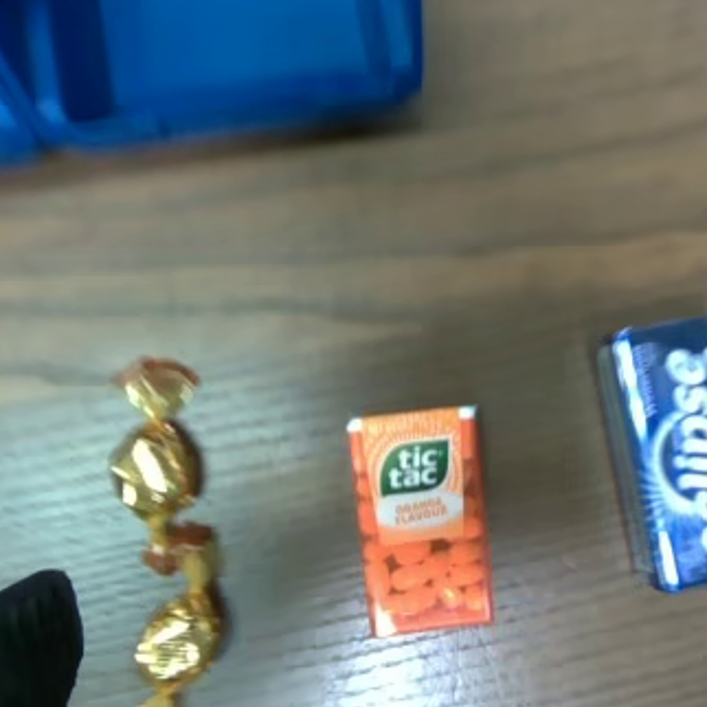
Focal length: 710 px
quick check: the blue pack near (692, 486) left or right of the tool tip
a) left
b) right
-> b)
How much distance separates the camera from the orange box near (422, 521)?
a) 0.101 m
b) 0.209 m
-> b)
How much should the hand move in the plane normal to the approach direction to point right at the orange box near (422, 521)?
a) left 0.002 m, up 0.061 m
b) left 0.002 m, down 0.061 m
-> b)
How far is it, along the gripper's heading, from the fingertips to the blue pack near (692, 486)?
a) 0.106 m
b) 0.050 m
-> a)
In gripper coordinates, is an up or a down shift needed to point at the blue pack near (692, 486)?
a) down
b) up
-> a)
